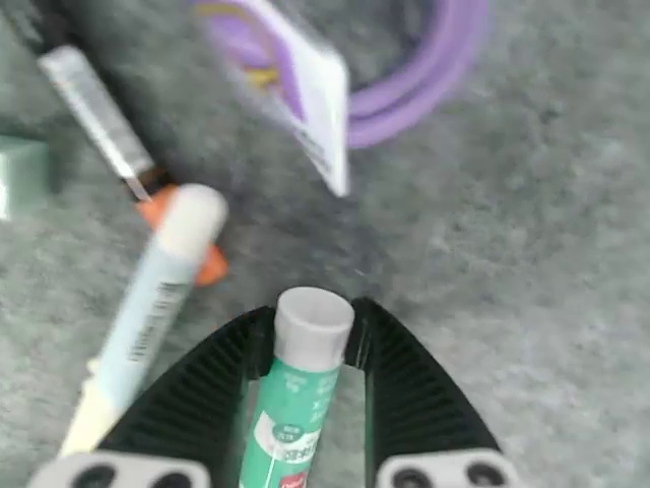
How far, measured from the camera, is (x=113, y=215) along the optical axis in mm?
117

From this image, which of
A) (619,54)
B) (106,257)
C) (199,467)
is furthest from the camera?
(106,257)

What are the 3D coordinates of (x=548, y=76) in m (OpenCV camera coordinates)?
(0.048, -0.038, 0.103)

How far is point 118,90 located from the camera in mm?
106

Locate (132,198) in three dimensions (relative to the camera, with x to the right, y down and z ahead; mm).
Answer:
(-47, -11, 107)

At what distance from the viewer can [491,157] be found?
0.359ft

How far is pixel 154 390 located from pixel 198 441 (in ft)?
0.049

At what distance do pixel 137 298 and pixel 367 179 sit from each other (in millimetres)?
61

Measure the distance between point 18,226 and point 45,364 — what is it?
4.2 cm

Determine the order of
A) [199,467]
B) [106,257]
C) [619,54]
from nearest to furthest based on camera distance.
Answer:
[199,467] → [619,54] → [106,257]

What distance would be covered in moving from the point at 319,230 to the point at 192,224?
1.28 inches

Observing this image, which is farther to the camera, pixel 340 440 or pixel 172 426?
pixel 340 440

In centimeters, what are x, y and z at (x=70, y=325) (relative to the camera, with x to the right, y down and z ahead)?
(-7.4, 2.3, 12.9)

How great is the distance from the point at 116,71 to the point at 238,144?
3.1cm

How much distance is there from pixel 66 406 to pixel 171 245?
77 mm

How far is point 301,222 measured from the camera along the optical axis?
116 millimetres

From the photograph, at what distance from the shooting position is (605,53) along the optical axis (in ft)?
0.331

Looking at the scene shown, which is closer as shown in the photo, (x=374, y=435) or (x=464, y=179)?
(x=374, y=435)

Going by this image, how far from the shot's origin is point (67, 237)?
120 mm

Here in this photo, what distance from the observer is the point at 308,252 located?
11.9cm

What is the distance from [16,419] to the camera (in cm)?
14.1

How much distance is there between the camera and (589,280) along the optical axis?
0.392 feet

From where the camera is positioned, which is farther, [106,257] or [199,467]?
[106,257]
